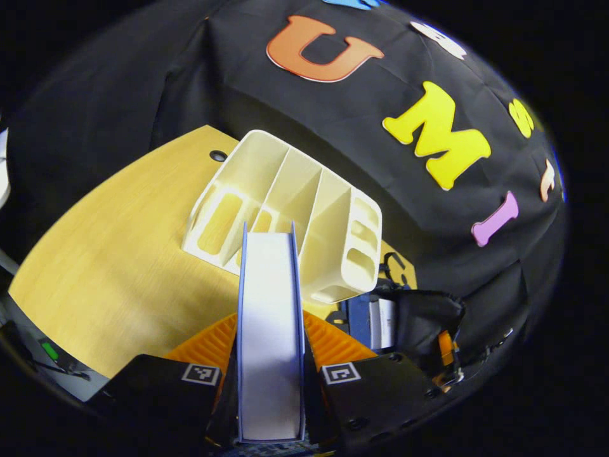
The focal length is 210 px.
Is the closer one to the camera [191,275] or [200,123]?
[191,275]

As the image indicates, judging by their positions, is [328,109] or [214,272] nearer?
[214,272]

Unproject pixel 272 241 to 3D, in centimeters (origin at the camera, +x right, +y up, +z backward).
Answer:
(-2.2, -1.0, -13.5)

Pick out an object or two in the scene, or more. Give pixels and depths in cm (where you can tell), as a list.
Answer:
- schoolbag (422, 320): 38.7 cm
- book (270, 317): 10.1 cm
- wooden table (117, 280): 19.5 cm
- cream bookshelf (295, 215)

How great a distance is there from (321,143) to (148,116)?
62.9 centimetres

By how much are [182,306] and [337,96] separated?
0.665 metres

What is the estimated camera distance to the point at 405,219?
0.693 m

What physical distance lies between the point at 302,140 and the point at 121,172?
1.644 ft

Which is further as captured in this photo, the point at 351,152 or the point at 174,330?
the point at 351,152

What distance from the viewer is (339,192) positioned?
0.426 meters

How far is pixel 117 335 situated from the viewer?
14.9 cm

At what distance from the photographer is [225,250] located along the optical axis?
34.1 cm

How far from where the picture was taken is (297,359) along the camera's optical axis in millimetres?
85

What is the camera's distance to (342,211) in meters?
0.399

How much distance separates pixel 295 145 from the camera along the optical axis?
569 millimetres

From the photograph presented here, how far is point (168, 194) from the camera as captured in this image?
331mm

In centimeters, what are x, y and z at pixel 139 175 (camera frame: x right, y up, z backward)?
(-34.3, 13.4, -30.5)

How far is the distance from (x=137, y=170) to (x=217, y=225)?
24.2cm
